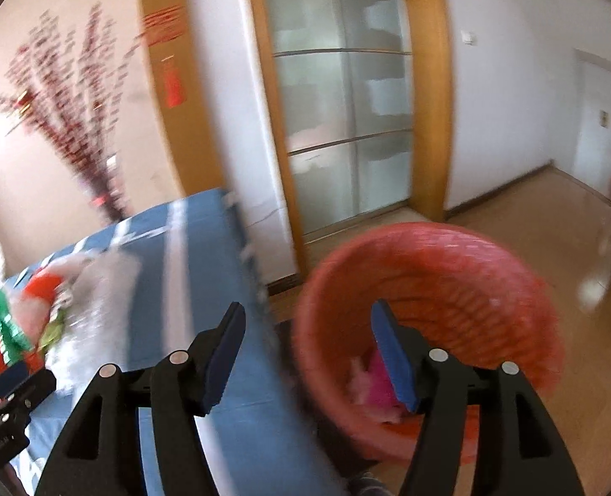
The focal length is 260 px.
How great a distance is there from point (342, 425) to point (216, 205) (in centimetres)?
39.2

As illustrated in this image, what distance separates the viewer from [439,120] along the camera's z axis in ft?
3.85

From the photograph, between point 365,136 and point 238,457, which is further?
point 365,136

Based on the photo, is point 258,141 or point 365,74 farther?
point 365,74

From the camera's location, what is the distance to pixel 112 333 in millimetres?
220

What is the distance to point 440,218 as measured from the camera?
4.918 ft

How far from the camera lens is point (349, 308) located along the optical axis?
32.8 cm

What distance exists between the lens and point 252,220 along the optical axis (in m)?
1.03

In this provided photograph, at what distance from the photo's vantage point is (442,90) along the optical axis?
1.05 m

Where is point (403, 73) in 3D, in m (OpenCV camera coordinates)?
(0.579, -1.029, 1.200)

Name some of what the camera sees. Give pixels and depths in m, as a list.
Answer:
- red basket (436, 316): 0.373 m

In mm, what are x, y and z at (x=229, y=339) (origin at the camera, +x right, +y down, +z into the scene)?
(-30, 35, 94)

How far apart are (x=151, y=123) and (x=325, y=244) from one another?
112.7 centimetres

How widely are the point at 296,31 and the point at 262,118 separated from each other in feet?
1.84

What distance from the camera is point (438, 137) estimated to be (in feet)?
4.05

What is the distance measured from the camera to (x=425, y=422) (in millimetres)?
50

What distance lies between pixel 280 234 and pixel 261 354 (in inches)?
36.54

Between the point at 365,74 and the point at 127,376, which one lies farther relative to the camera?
the point at 365,74
